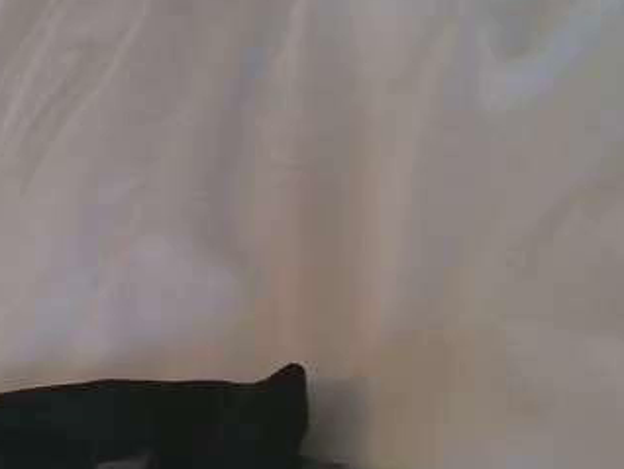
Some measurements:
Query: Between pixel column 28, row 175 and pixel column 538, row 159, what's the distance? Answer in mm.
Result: 272 mm
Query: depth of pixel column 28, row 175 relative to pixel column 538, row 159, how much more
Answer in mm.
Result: 173 mm
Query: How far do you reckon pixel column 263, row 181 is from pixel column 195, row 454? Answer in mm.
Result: 115 mm
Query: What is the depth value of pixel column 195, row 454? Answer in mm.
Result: 208 mm
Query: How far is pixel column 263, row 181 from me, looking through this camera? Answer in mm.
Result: 289 mm
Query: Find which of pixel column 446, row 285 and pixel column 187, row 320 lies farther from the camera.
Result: pixel column 187, row 320
